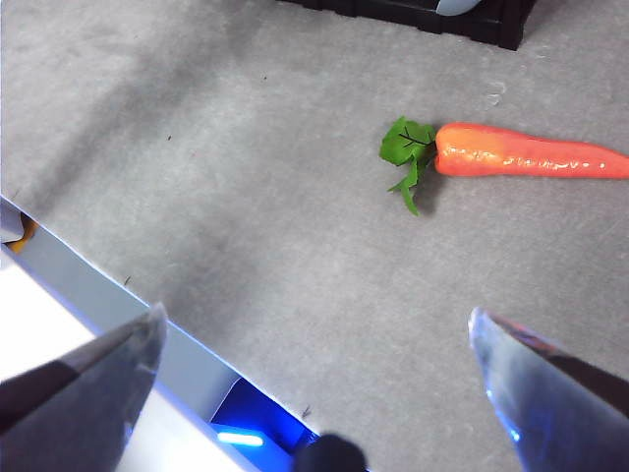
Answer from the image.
You're looking through the wrist camera. How would you move to aim straight at the carrot at <532, 157>?

right by 0.150 m, up by 0.009 m

0.3 m forward along the gripper axis — would that still leave it short of the carrot at <532, 157>? Reply YES or NO.

NO

